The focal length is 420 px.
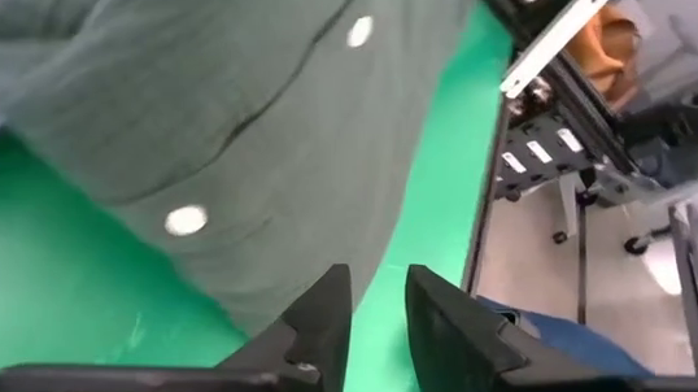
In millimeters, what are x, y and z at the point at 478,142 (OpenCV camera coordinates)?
(126, -53, 421)

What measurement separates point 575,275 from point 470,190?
2.14 meters

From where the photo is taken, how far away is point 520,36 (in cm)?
54.3

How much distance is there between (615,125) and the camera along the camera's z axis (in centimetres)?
62.2

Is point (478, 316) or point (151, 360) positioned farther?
point (151, 360)

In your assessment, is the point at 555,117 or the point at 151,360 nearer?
the point at 151,360

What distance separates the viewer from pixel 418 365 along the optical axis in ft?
0.29

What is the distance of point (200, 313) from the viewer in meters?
0.20

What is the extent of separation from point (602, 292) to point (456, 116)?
233.4cm

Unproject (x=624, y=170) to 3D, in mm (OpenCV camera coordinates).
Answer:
(402, -37, 632)

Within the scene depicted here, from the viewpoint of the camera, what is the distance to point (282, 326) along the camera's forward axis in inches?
2.74

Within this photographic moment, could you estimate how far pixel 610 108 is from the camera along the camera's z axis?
63.3 cm

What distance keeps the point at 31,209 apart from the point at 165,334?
79 millimetres

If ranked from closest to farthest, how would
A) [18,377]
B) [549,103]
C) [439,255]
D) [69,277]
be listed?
[18,377], [69,277], [439,255], [549,103]

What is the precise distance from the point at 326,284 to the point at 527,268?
2.05 m

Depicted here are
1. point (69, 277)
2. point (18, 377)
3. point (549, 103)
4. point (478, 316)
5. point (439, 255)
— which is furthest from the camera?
point (549, 103)

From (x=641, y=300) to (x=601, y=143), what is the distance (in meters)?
2.49

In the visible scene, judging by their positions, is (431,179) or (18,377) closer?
(18,377)

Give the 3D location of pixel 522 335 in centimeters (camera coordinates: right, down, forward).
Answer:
(2.8, 2.3, 6.8)

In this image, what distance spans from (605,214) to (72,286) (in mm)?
2988

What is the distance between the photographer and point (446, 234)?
34.2 centimetres

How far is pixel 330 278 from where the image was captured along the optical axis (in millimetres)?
94

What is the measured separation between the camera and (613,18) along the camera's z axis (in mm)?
1154
